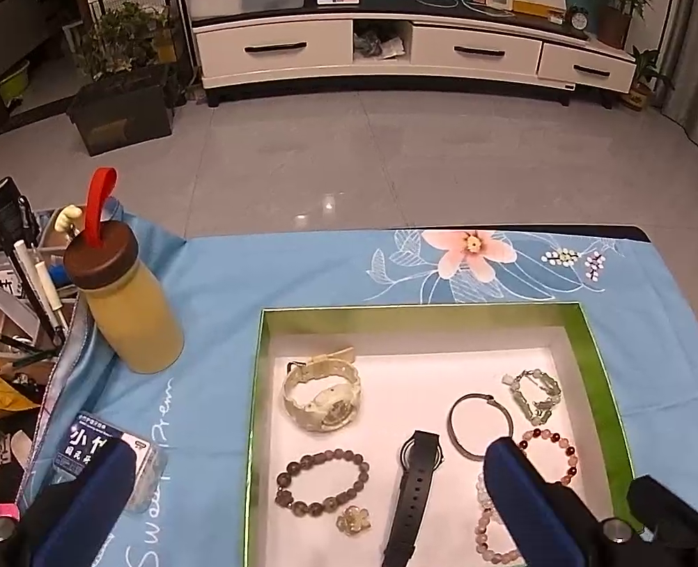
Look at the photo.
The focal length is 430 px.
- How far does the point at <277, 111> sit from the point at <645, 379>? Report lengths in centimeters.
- ~157.4 centimeters
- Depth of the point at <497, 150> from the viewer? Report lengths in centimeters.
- ~147.6 centimeters
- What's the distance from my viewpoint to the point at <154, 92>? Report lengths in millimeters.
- ~1357 millimeters
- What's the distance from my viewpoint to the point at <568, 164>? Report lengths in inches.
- ~57.7 inches
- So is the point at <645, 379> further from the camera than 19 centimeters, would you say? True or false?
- true
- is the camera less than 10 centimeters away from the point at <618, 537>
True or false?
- true
